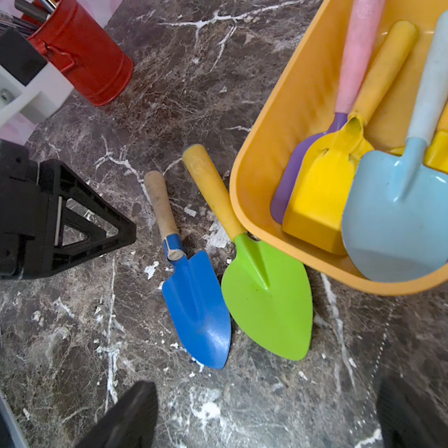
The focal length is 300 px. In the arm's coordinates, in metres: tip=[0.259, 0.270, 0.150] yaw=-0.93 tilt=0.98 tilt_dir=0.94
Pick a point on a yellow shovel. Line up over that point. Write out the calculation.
Yellow shovel: at (320, 194)
Going straight down, the gripper lands at: (342, 391)
Gap right in the image ≈ 0.002 m
Gap up in the image ≈ 0.130 m
Image right, in the arm's axes = (cos(yaw), sin(yaw)) = (cos(-0.93), sin(-0.93)) = (0.598, -0.802)
Image up, in the arm's axes = (-sin(yaw), cos(yaw)) = (0.802, 0.598)
Move = gap right × image right + gap up × image up = 0.002 × (0.598, -0.802) + 0.130 × (0.802, 0.598) = (0.105, 0.076) m
New position = tip + move = (0.259, 0.270) + (0.105, 0.076) = (0.364, 0.346) m
Length of the move = √(0.105² + 0.076²) = 0.130 m
Lined up before the move (within 0.02 m)? 0.130 ≥ 0.02, so no
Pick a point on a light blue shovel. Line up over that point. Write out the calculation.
Light blue shovel: at (401, 212)
Going straight down, the gripper lands at: (342, 391)
Gap right in the image ≈ 0.057 m
Gap up in the image ≈ 0.103 m
Image right, in the arm's axes = (cos(yaw), sin(yaw)) = (cos(-0.93), sin(-0.93)) = (0.598, -0.802)
Image up, in the arm's axes = (-sin(yaw), cos(yaw)) = (0.802, 0.598)
Move = gap right × image right + gap up × image up = 0.057 × (0.598, -0.802) + 0.103 × (0.802, 0.598) = (0.117, 0.016) m
New position = tip + move = (0.259, 0.270) + (0.117, 0.016) = (0.376, 0.286) m
Length of the move = √(0.117² + 0.016²) = 0.118 m
Lined up before the move (within 0.02 m)? 0.118 ≥ 0.02, so no
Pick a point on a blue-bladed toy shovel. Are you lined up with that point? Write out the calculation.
Blue-bladed toy shovel: at (191, 287)
Going straight down, the gripper lands at: (342, 391)
Gap right in the image ≈ -0.128 m
Gap up in the image ≈ 0.078 m
Image right, in the arm's axes = (cos(yaw), sin(yaw)) = (cos(-0.93), sin(-0.93)) = (0.598, -0.802)
Image up, in the arm's axes = (-sin(yaw), cos(yaw)) = (0.802, 0.598)
Move = gap right × image right + gap up × image up = -0.128 × (0.598, -0.802) + 0.078 × (0.802, 0.598) = (-0.014, 0.149) m
New position = tip + move = (0.259, 0.270) + (-0.014, 0.149) = (0.245, 0.419) m
Length of the move = √((-0.014)² + 0.149²) = 0.150 m
Lined up (within 0.02 m)? 0.150 ≥ 0.02, so no
